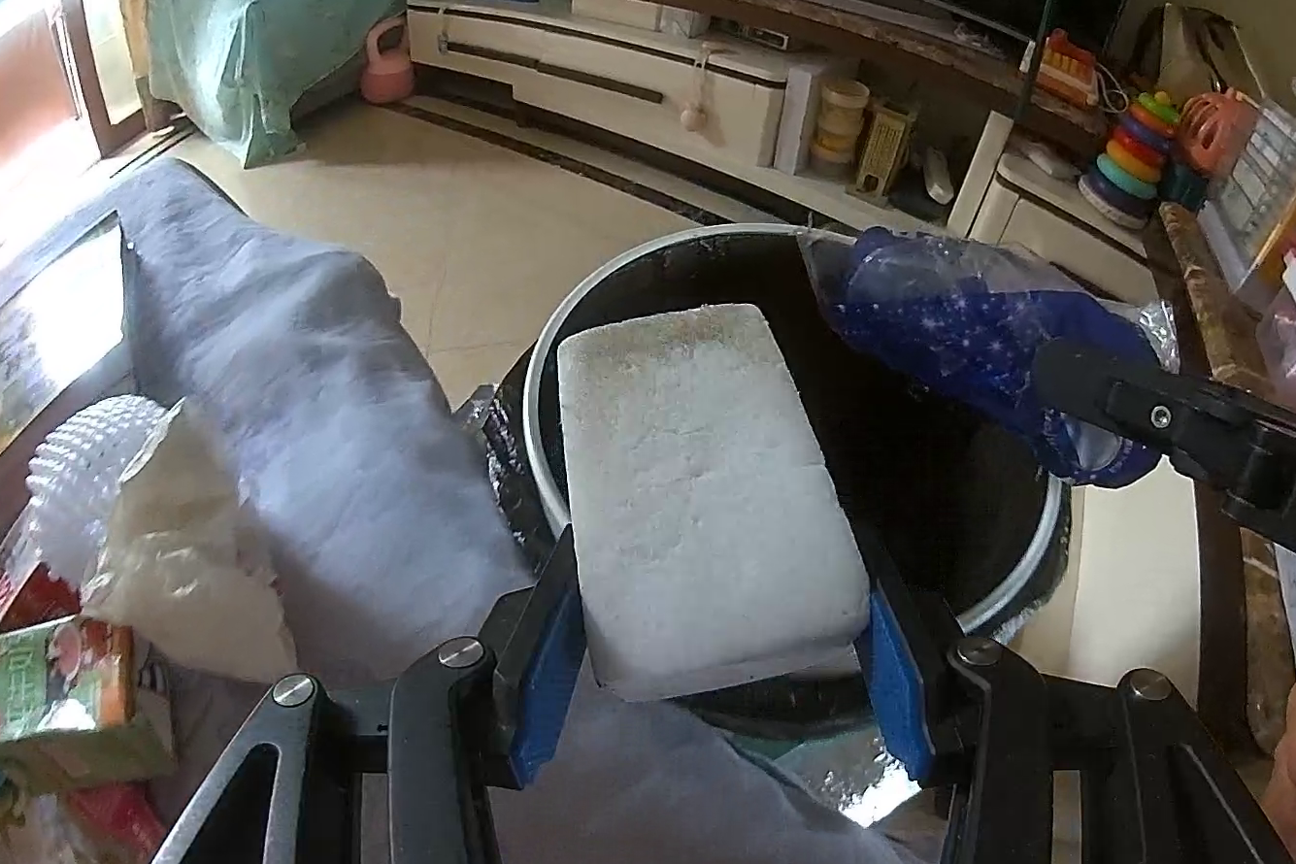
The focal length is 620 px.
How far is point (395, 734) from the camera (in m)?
0.062
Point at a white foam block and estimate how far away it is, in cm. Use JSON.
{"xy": [719, 568], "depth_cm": 10.8}
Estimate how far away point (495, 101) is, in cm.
137.7
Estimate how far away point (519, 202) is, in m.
1.170
